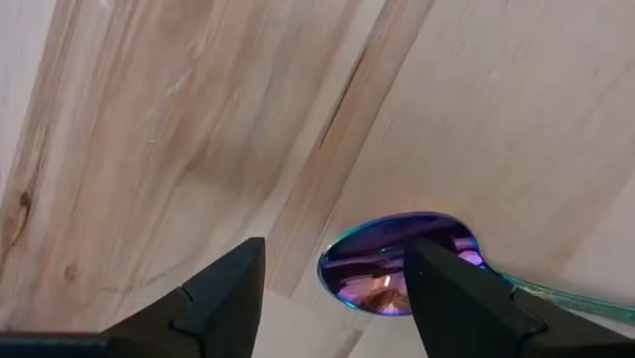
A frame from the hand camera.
[request] Estimate the camera's range to the spot at pixel (288, 218).
[reply] 12.3 centimetres
[request] Verify: the spot at pixel (258, 242) has smaller depth from the camera than the spot at pixel (192, 186).
[reply] yes
[request] quick q: the spot at pixel (12, 33) under 6 centimetres from the cam?
[reply] no
[request] Estimate the distance from the camera to the spot at pixel (459, 126).
[reply] 11.4 centimetres
[request] Checking: how far is the spot at pixel (288, 275) from my camera right now?
[reply] 12.8 centimetres
[request] How far back from the lens is the spot at pixel (277, 333)?
[reply] 13.3 centimetres
[request] What's the as-the-crow-flies distance from the spot at pixel (277, 333) to the spot at pixel (288, 275)?
[reply] 2.2 centimetres
